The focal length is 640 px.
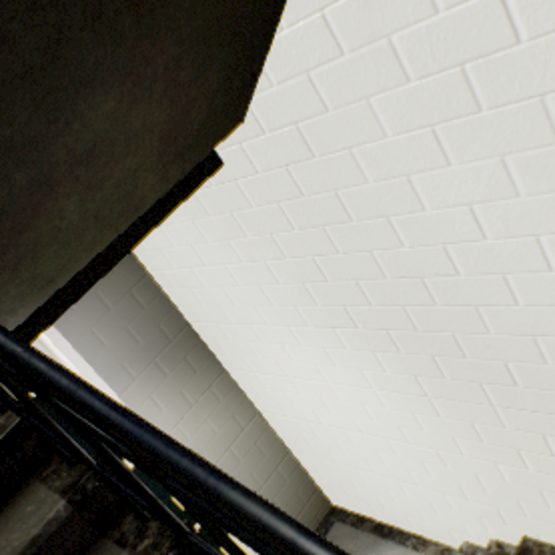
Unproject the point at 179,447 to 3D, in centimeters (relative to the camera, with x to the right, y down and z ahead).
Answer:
(-16, 28, 101)

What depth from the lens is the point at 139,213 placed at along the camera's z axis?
2.53m

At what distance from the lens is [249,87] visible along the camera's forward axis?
8.58ft

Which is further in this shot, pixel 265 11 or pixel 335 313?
pixel 335 313

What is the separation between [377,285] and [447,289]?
0.39 m

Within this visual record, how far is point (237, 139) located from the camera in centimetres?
300

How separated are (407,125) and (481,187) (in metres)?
0.34

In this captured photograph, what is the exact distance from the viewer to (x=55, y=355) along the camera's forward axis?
431cm

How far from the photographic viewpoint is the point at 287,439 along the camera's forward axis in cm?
529

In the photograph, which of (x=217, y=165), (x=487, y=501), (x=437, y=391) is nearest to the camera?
(x=217, y=165)

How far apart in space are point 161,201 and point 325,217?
76 centimetres

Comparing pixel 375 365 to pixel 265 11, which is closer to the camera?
pixel 265 11

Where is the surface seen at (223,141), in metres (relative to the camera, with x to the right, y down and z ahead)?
(-0.24, -0.57, 2.82)

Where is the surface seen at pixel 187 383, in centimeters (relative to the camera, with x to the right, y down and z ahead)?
(-69, 82, 482)

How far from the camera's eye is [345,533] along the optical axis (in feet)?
17.5

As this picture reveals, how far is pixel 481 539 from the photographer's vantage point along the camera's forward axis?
169 inches

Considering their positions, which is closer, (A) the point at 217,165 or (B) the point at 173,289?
(A) the point at 217,165

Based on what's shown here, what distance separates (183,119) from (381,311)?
1.47m

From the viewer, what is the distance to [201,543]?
152cm

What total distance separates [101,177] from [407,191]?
1195 millimetres

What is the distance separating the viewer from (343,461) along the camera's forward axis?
4.86m

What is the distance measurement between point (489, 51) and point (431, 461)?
2.72 meters

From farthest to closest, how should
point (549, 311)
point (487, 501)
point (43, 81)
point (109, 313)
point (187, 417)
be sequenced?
point (187, 417), point (109, 313), point (487, 501), point (549, 311), point (43, 81)
